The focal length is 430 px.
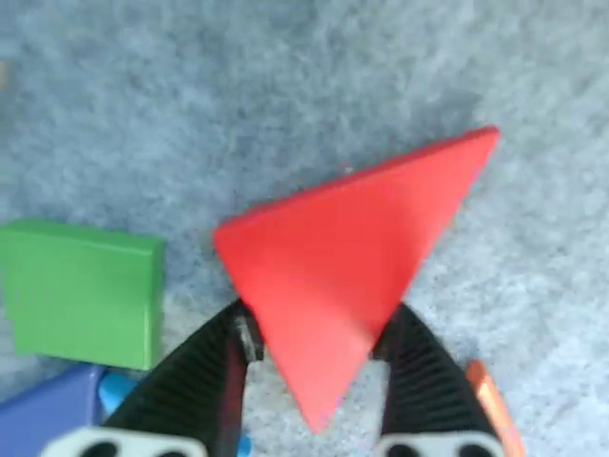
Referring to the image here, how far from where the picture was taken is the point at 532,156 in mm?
100

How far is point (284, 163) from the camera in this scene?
0.100 m

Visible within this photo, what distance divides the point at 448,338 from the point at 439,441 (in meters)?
0.049

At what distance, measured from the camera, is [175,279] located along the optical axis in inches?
4.39

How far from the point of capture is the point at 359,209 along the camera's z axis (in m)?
0.098

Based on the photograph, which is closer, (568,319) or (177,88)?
(177,88)

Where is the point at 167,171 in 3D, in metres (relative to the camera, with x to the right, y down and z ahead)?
(-0.034, -0.013, 0.101)

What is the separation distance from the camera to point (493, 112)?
0.096 meters

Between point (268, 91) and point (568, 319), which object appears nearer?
point (268, 91)

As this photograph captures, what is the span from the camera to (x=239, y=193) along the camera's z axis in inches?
4.06

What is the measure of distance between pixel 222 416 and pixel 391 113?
2.84 inches

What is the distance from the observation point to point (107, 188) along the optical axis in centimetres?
10.3

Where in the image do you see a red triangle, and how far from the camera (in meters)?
[346, 257], 0.102 meters

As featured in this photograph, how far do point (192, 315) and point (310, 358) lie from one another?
0.034 meters

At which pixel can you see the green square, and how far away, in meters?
(80, 290), 0.102 meters

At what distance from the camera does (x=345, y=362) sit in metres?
0.115

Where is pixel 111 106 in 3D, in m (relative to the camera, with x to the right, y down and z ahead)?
(-0.045, -0.027, 0.096)
